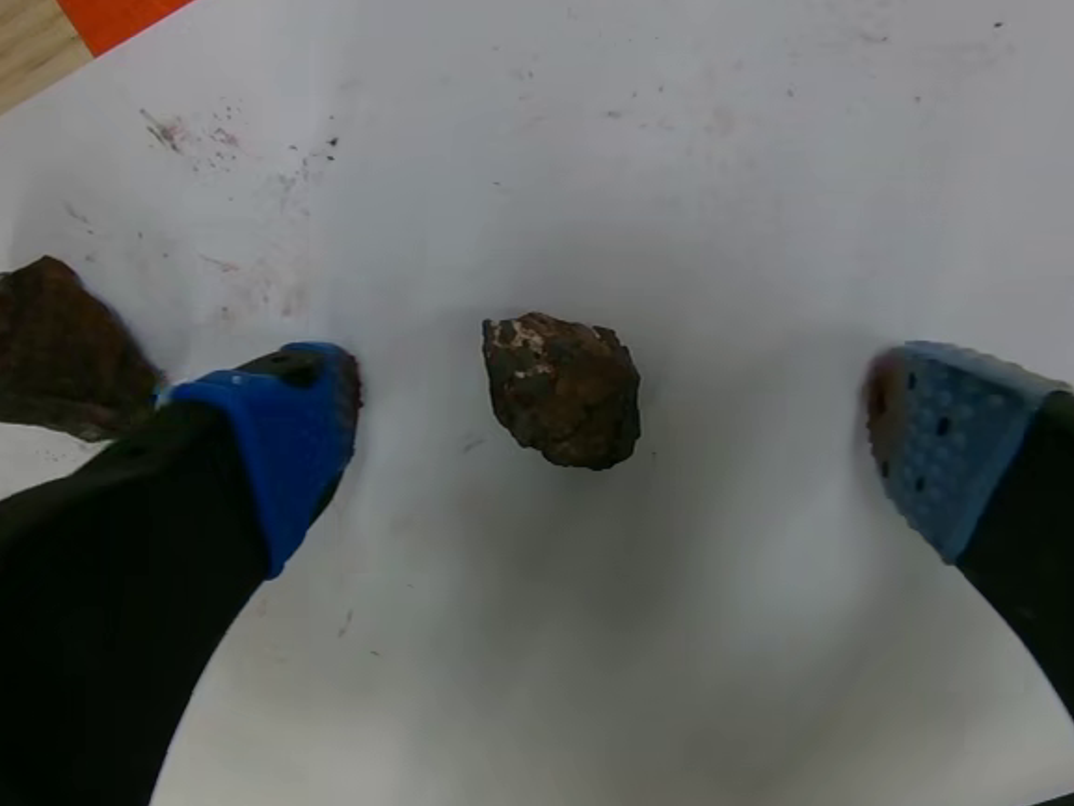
The real-world width of the small rusty-brown mineral @ x=564, y=388 is close to two centimetres.
From the look of it, the white paper @ x=734, y=142 is ten centimetres from the camera.
